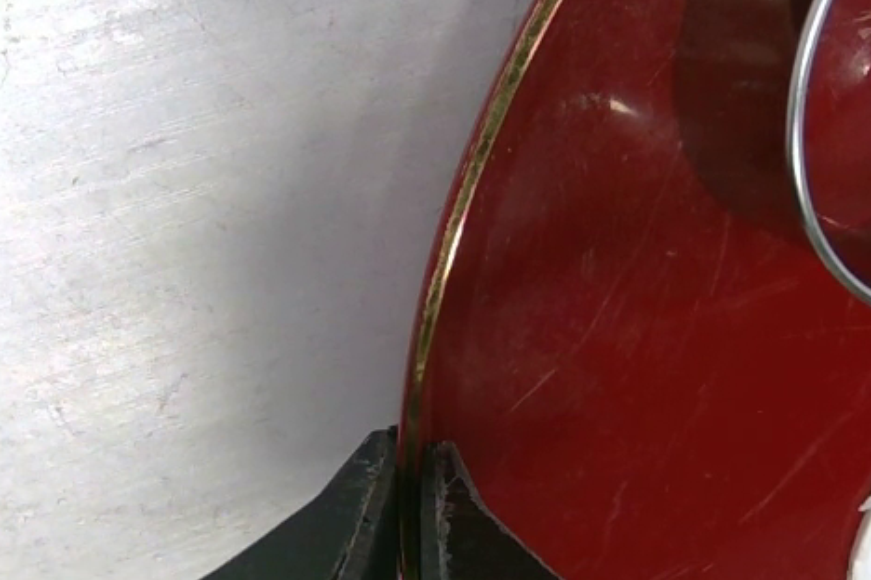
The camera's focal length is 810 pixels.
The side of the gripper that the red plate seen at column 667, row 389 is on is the right.
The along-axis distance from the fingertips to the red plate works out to 0.01 m.
